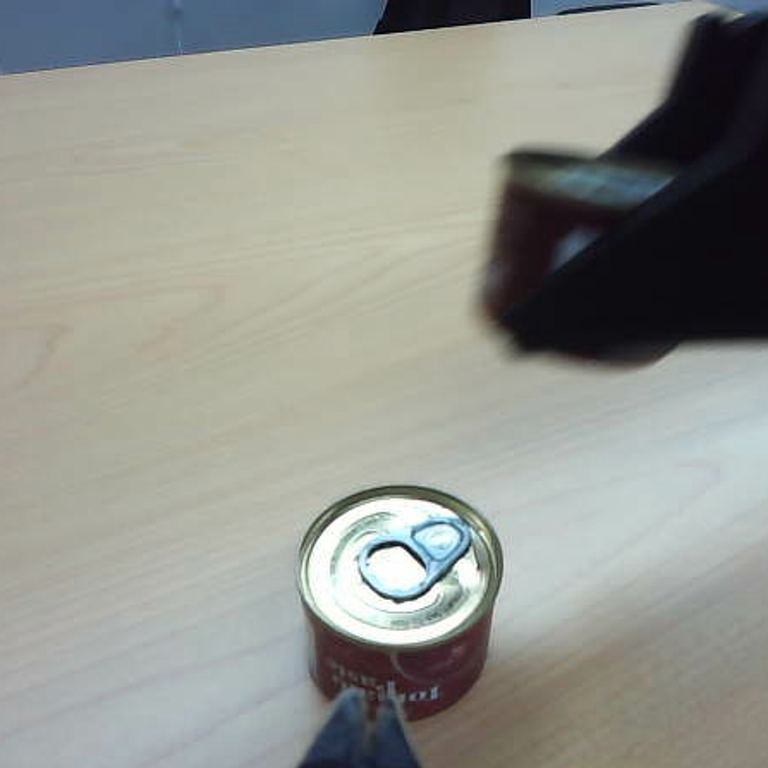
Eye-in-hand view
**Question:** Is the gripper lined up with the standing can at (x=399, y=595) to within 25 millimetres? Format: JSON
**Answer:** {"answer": false}

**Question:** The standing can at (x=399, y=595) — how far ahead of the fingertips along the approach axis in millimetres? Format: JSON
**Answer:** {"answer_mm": 85}

